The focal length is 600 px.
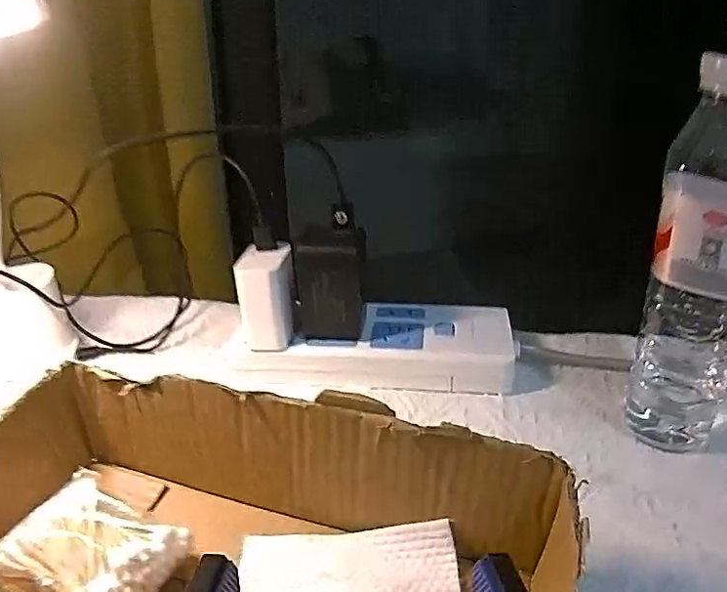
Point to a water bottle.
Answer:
(696, 279)

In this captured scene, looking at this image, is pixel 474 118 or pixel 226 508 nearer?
pixel 226 508

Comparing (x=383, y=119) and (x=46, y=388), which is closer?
(x=46, y=388)

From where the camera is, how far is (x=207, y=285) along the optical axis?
65.0 centimetres

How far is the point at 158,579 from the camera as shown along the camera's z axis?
0.748ft

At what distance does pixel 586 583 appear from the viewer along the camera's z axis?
0.241 m

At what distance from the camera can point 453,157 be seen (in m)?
0.816

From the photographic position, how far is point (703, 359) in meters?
0.293

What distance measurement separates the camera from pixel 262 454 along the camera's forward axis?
273 mm

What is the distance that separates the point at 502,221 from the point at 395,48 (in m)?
0.289

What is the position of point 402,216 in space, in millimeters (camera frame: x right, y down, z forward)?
(55, -114, 851)

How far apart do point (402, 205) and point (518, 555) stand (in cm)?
64.9

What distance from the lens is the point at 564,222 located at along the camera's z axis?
0.857 metres

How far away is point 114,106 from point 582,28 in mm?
603

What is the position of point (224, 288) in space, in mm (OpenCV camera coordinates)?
(-154, -11, 662)

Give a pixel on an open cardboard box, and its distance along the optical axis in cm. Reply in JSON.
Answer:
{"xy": [286, 454], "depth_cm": 26.7}

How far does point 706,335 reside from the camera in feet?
0.941

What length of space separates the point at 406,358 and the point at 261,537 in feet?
0.509

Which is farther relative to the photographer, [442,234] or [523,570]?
[442,234]
